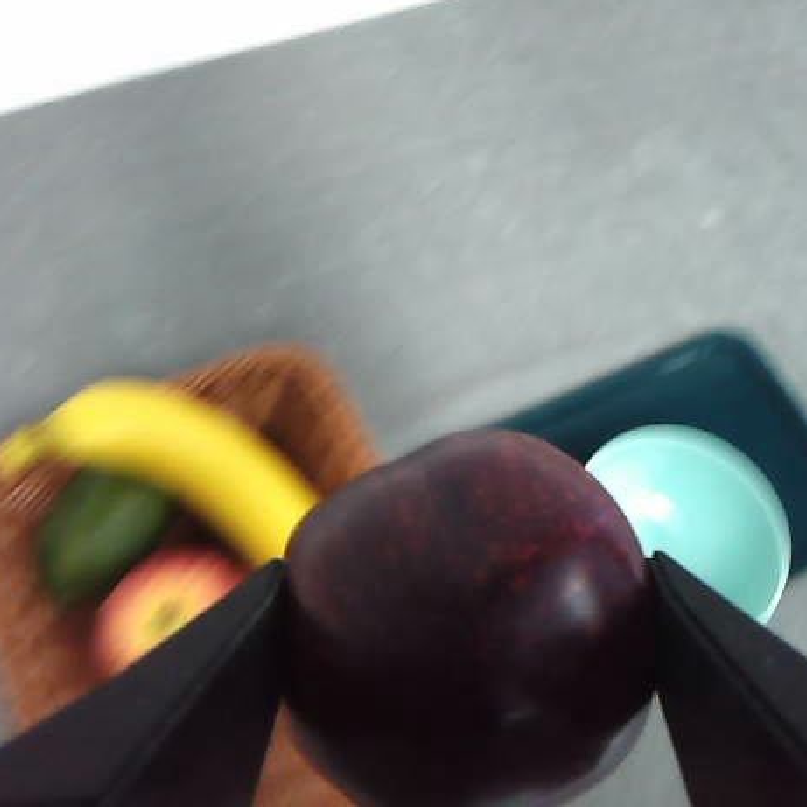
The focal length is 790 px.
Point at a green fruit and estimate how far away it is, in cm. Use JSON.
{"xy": [100, 531], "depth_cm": 38.7}
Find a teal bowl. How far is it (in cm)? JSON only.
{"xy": [695, 515], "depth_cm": 47.6}
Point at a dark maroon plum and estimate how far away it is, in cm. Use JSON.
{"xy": [471, 613], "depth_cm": 9.4}
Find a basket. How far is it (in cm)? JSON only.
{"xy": [4, 617], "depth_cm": 37.3}
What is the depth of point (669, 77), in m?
0.653
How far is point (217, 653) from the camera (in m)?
0.092
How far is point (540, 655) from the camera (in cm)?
9.3
